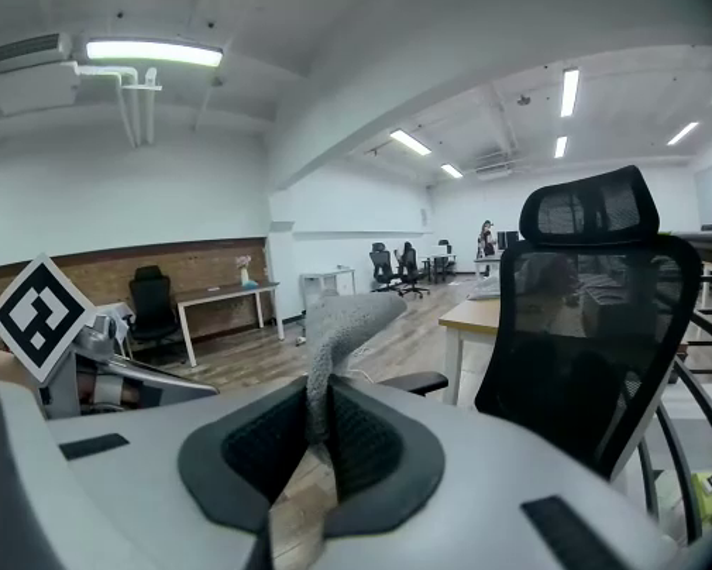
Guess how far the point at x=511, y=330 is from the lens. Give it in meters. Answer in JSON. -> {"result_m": 0.56}
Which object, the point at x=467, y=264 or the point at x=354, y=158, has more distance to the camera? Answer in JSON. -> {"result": "point at x=467, y=264"}
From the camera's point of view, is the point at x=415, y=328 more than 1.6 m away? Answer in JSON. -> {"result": true}
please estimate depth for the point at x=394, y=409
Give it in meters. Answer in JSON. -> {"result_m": 0.07}
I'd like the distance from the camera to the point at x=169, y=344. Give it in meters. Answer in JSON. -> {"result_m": 2.09}
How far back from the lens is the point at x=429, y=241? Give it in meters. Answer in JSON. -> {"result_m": 6.67}
